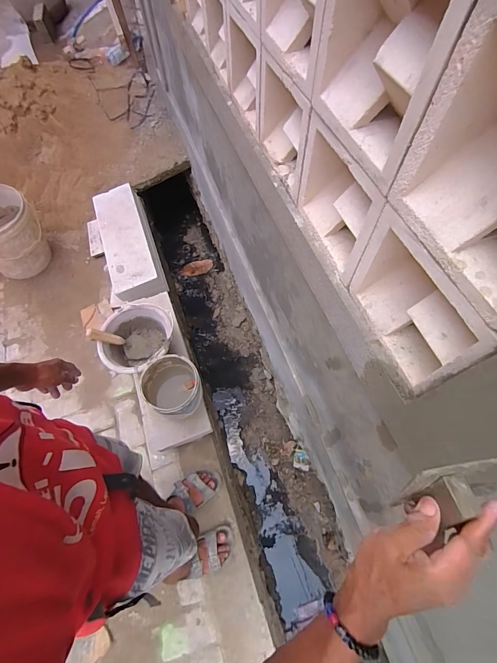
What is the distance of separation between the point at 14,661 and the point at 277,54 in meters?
0.713

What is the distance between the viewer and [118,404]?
1.353 meters

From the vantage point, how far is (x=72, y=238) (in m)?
1.700

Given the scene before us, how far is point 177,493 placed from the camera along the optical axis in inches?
46.13

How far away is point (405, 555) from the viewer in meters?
0.309

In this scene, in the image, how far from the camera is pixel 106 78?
6.192 ft

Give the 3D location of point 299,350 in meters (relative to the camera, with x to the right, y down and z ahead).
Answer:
(0.147, 0.049, 0.996)

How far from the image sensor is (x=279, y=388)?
131.3 cm

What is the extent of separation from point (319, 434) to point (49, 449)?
0.811 meters

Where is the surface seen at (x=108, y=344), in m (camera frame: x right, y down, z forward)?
(-0.474, 0.038, 1.136)

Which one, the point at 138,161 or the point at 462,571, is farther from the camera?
the point at 138,161

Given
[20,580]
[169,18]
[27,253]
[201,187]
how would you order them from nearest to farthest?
[20,580], [169,18], [27,253], [201,187]

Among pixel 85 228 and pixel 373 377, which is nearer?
pixel 373 377

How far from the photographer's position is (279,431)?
5.259ft

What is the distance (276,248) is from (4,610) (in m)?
0.802

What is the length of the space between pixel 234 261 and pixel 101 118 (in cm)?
120.4

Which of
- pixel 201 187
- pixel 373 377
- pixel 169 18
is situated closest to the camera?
pixel 373 377

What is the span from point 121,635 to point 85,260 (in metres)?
1.432

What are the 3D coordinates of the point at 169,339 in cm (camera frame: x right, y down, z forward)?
(-26.5, 2.2, 113.0)

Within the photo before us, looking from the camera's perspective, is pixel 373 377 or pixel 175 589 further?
pixel 175 589

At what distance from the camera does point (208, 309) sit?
1.837 m

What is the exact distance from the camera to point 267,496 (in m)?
1.507

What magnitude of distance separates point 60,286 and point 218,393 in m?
0.925
